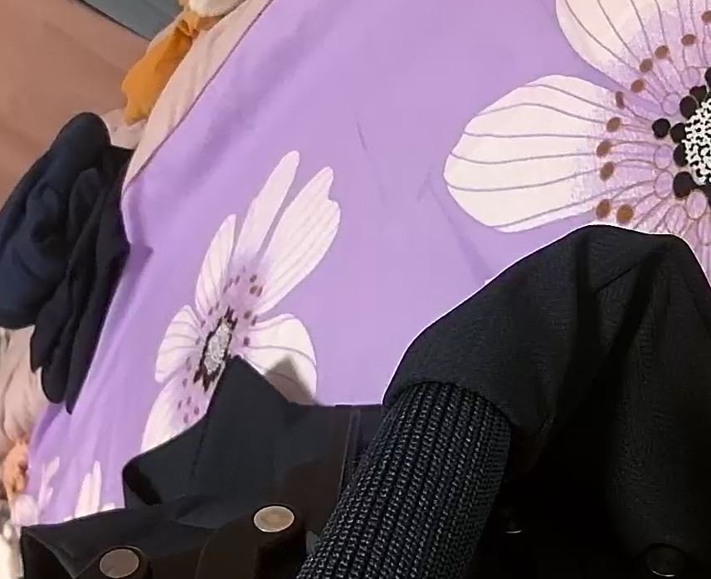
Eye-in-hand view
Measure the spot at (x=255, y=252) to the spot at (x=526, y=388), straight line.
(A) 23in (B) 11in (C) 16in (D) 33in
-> B
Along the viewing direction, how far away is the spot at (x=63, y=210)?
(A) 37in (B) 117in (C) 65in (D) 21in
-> D
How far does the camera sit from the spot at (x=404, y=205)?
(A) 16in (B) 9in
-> B
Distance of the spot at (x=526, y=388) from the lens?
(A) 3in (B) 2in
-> A
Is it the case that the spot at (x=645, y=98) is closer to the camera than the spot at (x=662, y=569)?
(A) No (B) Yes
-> A
